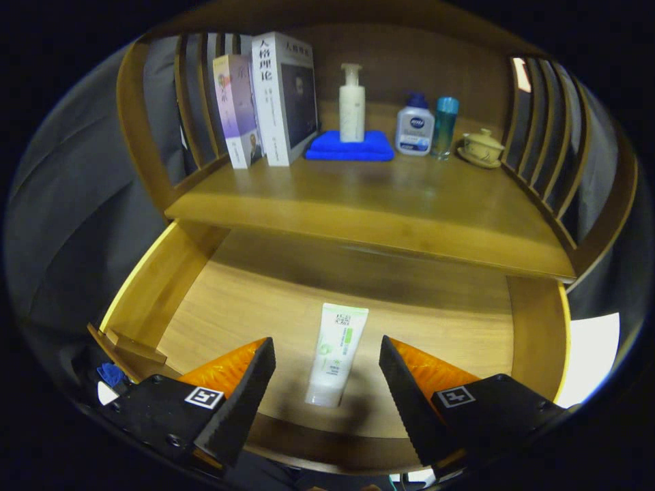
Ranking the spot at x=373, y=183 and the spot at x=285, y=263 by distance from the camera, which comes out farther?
The spot at x=285, y=263.
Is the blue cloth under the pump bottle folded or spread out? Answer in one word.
Folded
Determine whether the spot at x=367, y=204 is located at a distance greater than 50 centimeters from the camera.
Nope.
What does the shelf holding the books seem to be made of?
Varnished wood
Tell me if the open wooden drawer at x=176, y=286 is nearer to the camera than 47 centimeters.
Yep.
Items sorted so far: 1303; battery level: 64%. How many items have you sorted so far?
1303 items
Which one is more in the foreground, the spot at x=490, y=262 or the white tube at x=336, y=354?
The spot at x=490, y=262.
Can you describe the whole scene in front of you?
I'm looking at a wooden unit with a shelf above and an open drawer below. The shelf holds two books, a pump bottle on a blue cloth, two other bottles and a small lidded cup, while a pale tube lies in the drawer. My two gripper fingers, dark with orange inner pads, reach in from the bottom of the view.
